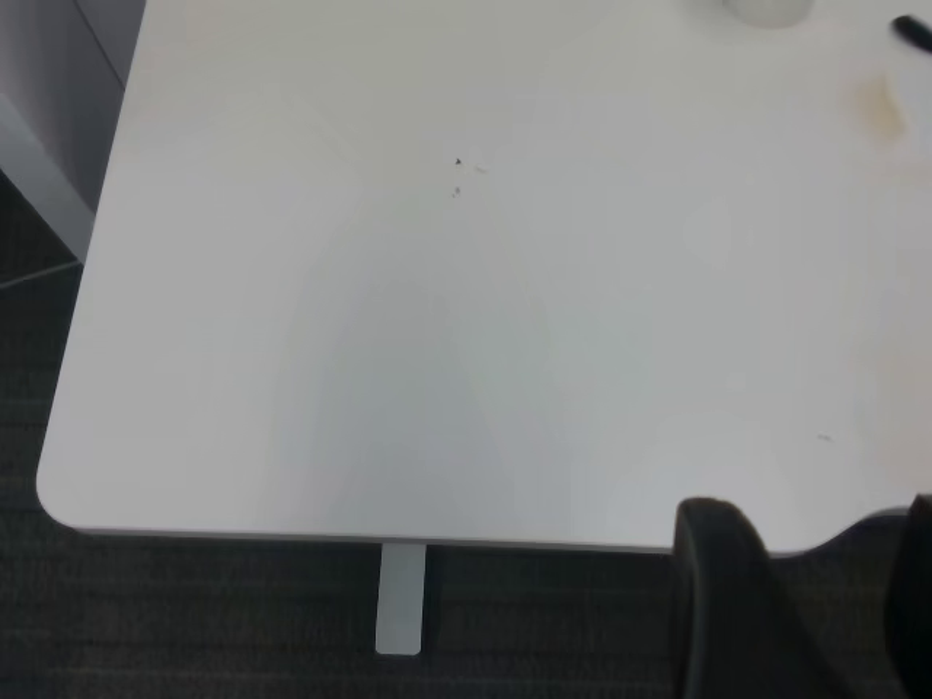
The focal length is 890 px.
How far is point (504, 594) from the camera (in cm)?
130.9
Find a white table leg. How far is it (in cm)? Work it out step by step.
Location: (399, 618)
Opposite edges: (379, 598), (422, 600)
Span in the image = sqrt((422 - 379)**2 + (600 - 598)**2) = 43 px
True span ~ 6.3 cm
Depth = focal length * true span / span in the image = 890 * 6.3 / 43 = 130.4 cm
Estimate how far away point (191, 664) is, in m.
1.284
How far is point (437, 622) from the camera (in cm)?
129.7
